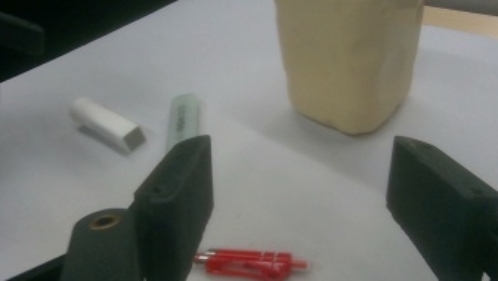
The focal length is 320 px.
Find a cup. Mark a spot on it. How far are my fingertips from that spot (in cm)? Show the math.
Where the fingertips would meet: at (296, 154), depth ~ 11.2 cm
Cup: at (349, 0), depth ~ 17.7 cm
Ahead = object depth - fingertip depth = 17.7 - 11.2 = 6.5 cm
Right of the fingertips ~ 3.4 cm
Down from the fingertips ~ -8.1 cm
Straight-line distance = sqrt(ahead**2 + right**2 + down**2) = sqrt(6.5**2 + 3.4**2 + (-8.1)**2) = 10.9 cm
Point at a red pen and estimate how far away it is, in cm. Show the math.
Location: (268, 266)
Opposite edges: (250, 279), (251, 252)
Span in the image = sqrt((251 - 250)**2 + (279 - 252)**2) = 27 px
Physical span ~ 1.4 cm
Depth = focal length * physical span / span in the image = 320 * 1.4 / 27 = 16.6 cm
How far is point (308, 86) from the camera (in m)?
0.24
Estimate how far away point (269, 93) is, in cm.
31.3
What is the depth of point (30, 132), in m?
0.33
